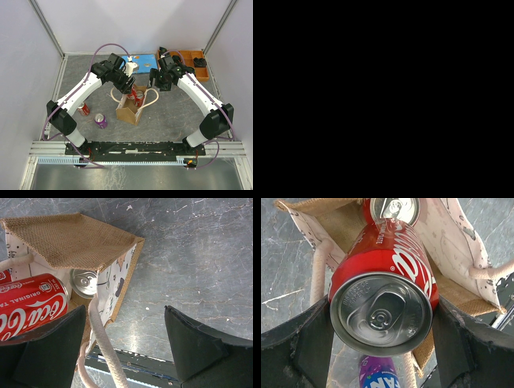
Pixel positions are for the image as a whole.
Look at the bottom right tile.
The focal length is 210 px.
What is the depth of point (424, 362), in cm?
21.7
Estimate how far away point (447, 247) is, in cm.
25.7
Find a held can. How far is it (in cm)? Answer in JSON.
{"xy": [379, 382], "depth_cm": 30.1}
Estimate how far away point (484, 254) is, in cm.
20.8
